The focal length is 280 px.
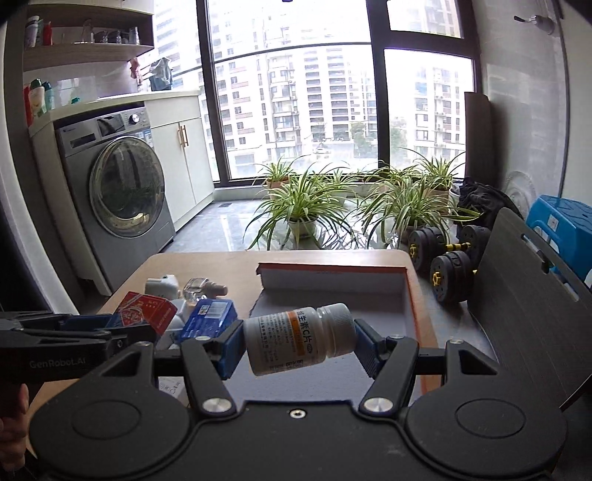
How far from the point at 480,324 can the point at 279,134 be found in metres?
1.753

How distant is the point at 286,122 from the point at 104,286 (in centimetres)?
157.5

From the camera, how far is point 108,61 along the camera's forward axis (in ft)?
4.110

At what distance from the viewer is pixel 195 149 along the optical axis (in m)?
1.791

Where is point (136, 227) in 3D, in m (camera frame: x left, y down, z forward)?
(0.798, -0.161, 1.182)

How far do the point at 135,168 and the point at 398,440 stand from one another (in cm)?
149.0

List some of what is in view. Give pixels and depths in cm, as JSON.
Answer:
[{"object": "orange-edged tray", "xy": [414, 318], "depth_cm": 30.3}, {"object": "orange label", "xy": [296, 340], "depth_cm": 11.7}, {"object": "washing machine", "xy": [122, 200], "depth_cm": 110.6}]

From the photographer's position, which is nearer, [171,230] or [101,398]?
[101,398]

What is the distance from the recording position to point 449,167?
1.451m

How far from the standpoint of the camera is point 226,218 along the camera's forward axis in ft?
5.947

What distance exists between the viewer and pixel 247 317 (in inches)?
15.80

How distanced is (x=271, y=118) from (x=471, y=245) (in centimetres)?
156.5

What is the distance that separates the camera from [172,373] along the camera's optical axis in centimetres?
8.3

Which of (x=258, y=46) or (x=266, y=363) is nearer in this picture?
(x=266, y=363)

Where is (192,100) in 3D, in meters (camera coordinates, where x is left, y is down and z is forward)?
(0.769, -1.158, 1.649)

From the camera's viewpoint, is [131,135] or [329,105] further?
[329,105]

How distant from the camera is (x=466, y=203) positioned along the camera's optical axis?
1.139m

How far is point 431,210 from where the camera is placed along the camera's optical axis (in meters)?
1.140
